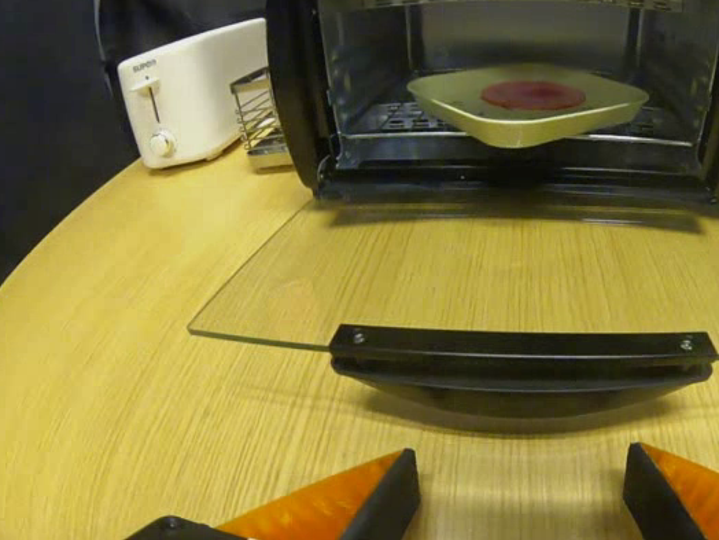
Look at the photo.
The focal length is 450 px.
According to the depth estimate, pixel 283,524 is 101 millimeters from the camera.
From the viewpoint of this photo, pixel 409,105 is 315 millimeters away.
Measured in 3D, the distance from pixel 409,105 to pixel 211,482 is 302 millimeters.
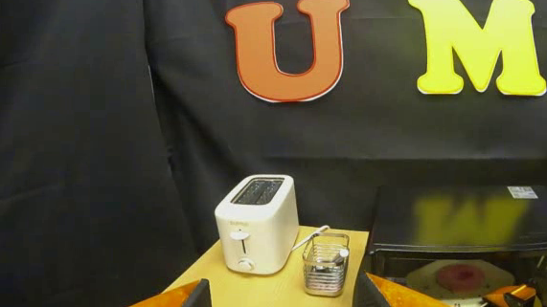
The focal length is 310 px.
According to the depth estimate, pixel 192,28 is 701 millimeters from the camera.
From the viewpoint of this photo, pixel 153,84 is 766 millimeters away.
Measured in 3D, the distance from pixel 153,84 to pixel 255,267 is 588 millimeters.
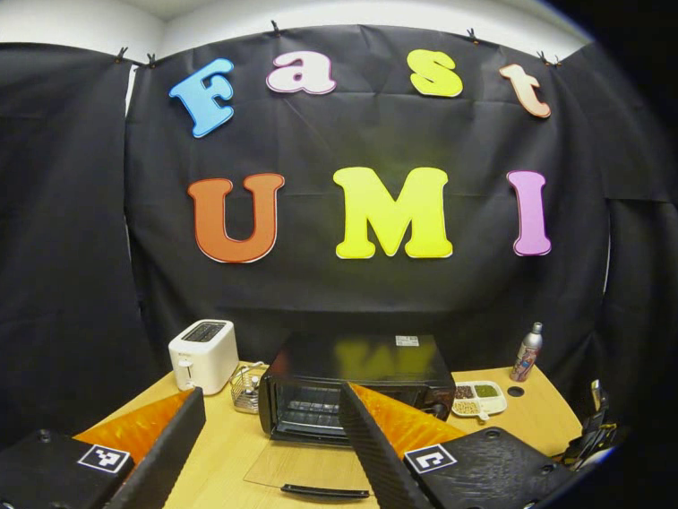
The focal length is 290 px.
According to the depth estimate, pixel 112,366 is 611 millimeters from the camera.
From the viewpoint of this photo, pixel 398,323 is 764 millimeters away.
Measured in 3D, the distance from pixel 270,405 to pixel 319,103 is 874 millimeters.
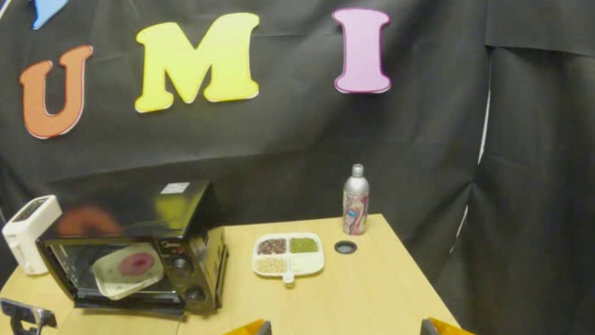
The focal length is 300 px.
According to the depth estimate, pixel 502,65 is 727 millimeters from the camera.
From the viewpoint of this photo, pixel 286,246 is 650 millimeters away.
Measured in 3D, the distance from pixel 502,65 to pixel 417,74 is 303 millimeters.
